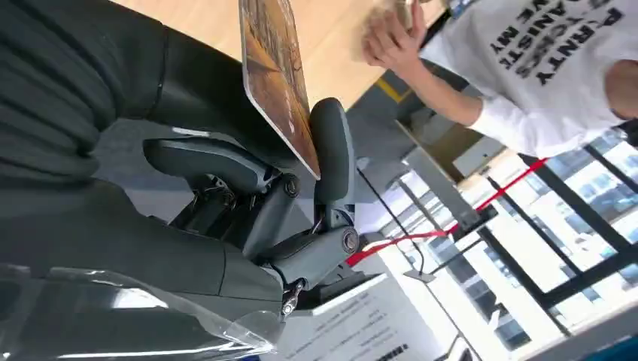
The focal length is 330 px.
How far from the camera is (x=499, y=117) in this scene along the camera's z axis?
761mm

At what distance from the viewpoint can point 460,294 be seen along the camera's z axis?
443.7cm

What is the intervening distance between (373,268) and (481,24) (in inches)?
172.18

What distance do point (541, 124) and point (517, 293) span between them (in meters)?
4.266

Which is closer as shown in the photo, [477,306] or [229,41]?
[229,41]

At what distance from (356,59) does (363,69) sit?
0.039 metres

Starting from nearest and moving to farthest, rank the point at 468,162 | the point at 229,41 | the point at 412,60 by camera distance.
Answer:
the point at 229,41 < the point at 412,60 < the point at 468,162

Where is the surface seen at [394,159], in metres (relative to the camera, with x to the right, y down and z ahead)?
(0.764, -0.233, 3.321)

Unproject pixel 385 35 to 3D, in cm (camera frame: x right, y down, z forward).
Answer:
(11.0, -24.6, 54.2)

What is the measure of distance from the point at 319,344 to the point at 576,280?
3446mm

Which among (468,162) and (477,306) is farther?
(477,306)

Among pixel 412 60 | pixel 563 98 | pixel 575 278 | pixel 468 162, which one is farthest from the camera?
pixel 575 278

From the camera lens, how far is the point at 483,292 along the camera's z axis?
4.341 m

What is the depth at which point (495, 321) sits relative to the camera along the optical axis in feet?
13.793

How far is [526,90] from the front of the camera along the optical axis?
780 millimetres

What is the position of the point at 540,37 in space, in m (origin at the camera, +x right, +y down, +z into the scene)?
(0.524, -0.345, 0.764)

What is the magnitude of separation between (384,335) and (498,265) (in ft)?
5.945

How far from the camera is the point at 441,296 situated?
14.797 feet

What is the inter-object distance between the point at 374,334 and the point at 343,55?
4734 mm

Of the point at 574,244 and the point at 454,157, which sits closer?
the point at 454,157

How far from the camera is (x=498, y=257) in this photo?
14.239ft

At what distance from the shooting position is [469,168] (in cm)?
230.2

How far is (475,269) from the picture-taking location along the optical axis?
14.510 ft
